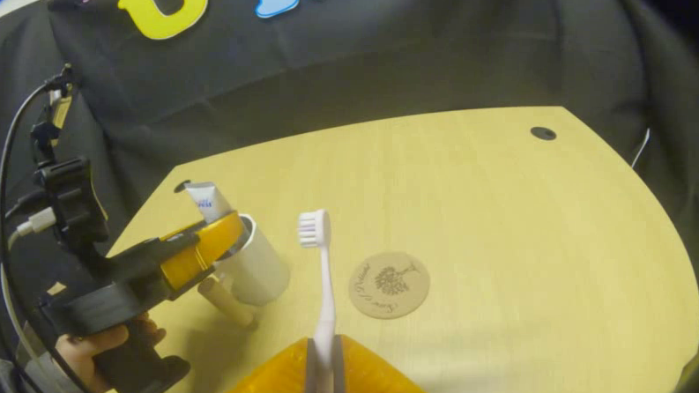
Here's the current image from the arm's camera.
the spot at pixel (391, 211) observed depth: 0.394 metres
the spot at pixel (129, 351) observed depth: 0.121 metres
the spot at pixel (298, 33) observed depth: 0.537 metres
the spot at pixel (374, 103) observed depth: 0.633 metres
